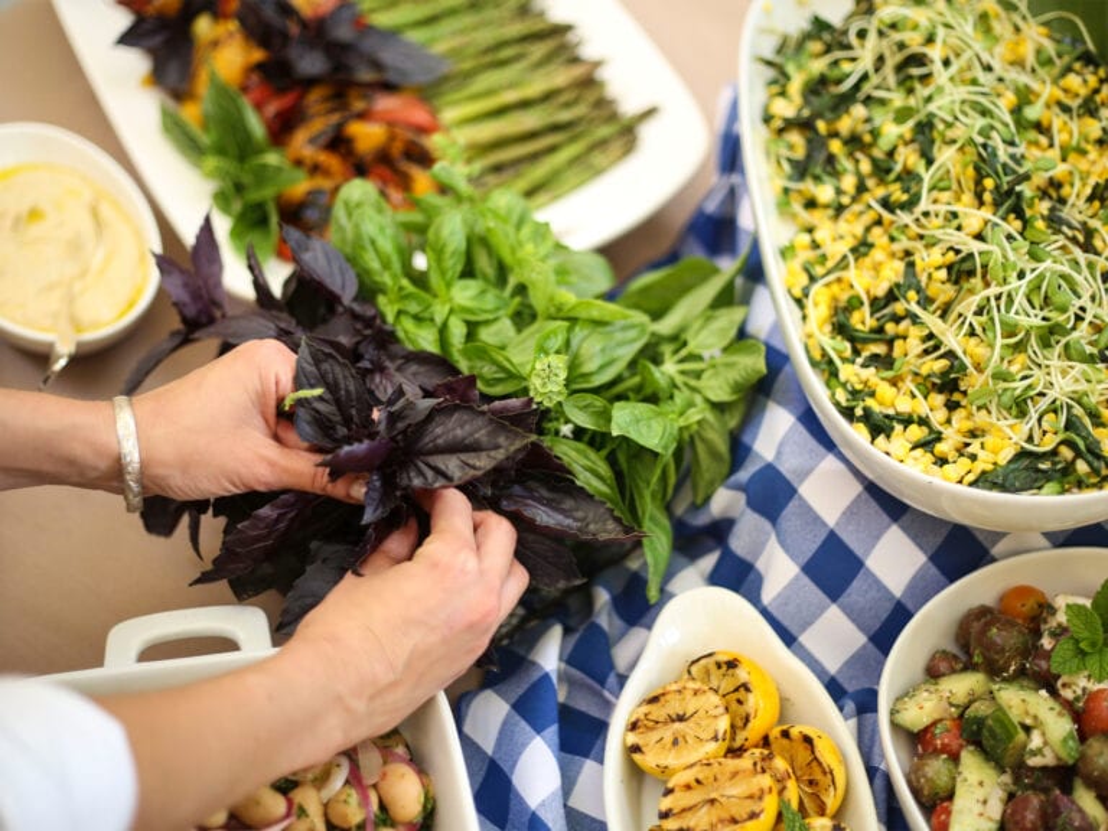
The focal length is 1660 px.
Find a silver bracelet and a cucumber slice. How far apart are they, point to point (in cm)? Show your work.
Silver bracelet: at (129, 453), depth ≈ 86.3 cm
Cucumber slice: at (938, 698), depth ≈ 88.4 cm
Difference across the image ≈ 44.5 cm
Depth difference = 88.4 - 86.3 = 2.1 cm
Total distance = sqrt(difference across the image^2 + depth difference^2) = sqrt(44.5^2 + 2.1^2) = 44.5 cm
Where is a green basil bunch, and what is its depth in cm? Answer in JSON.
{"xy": [566, 338], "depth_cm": 94.8}
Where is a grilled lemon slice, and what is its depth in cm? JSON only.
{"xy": [677, 727], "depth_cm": 87.4}
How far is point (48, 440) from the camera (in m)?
0.857
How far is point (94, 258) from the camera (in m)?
1.067
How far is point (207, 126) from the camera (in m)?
1.119
